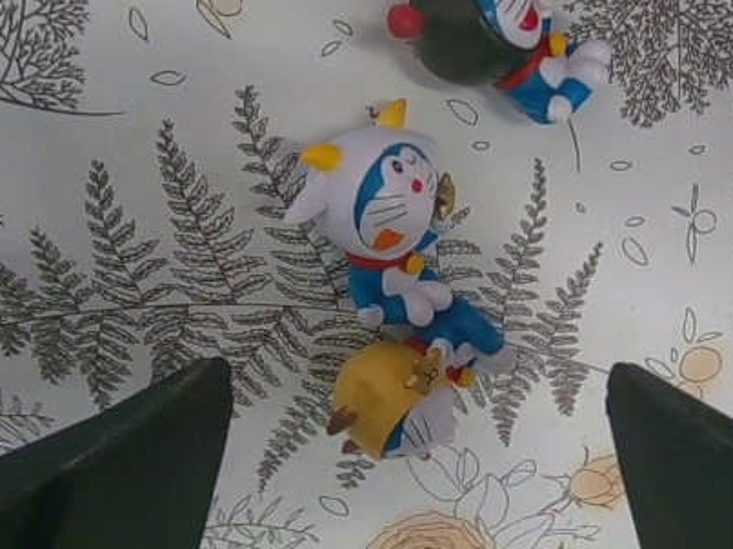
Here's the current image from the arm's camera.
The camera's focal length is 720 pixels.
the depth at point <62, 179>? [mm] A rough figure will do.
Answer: around 165 mm
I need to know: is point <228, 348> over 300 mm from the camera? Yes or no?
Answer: no
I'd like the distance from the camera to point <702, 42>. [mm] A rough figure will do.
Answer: around 172 mm
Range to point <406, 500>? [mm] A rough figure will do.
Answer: around 195 mm
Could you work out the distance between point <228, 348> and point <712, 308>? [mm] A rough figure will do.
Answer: around 131 mm
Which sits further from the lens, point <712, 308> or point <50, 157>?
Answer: point <712, 308>
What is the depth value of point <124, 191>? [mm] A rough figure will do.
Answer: around 167 mm
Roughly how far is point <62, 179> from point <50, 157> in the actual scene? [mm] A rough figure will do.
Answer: around 5 mm
